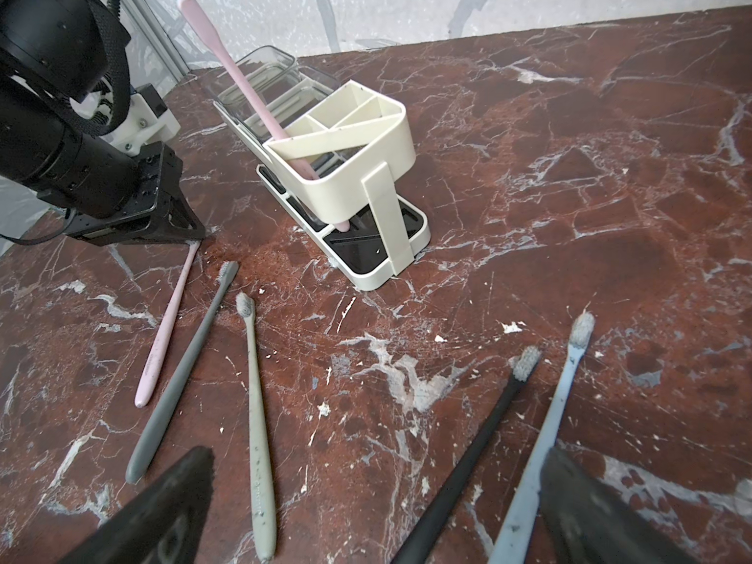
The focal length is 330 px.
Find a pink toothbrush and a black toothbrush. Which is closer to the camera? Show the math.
Pink toothbrush: pixel (160, 345), depth: about 30.3 cm
Black toothbrush: pixel (424, 534), depth: about 17.9 cm
Compare the depths: 17.9 < 30.3
Closer: black toothbrush
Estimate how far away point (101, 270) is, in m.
0.401
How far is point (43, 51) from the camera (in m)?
0.199
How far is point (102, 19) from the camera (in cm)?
21.1
